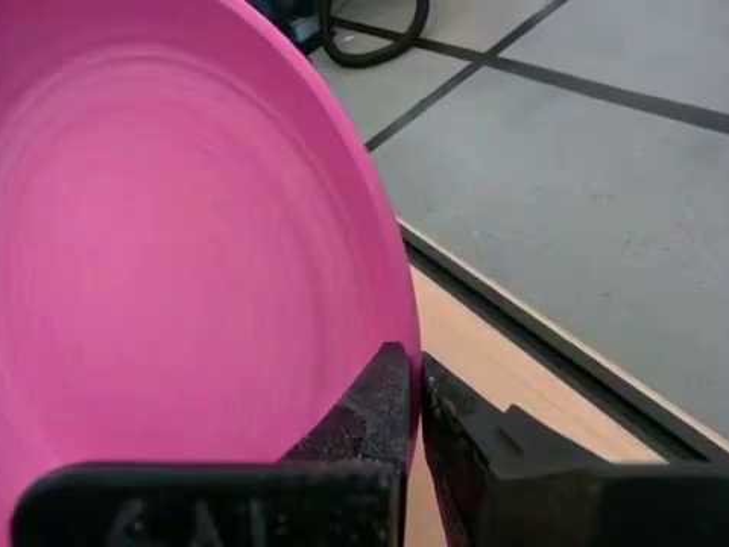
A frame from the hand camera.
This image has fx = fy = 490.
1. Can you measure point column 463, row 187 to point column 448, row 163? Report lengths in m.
They're about 0.14 m apart.
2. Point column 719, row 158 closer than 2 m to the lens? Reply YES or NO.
YES
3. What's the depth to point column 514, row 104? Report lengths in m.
Roughly 1.72 m.
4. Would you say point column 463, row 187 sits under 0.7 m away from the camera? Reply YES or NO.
NO
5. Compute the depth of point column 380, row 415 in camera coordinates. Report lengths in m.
Point column 380, row 415 sits about 0.07 m away.
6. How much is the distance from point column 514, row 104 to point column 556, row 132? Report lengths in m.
The distance is about 0.24 m.
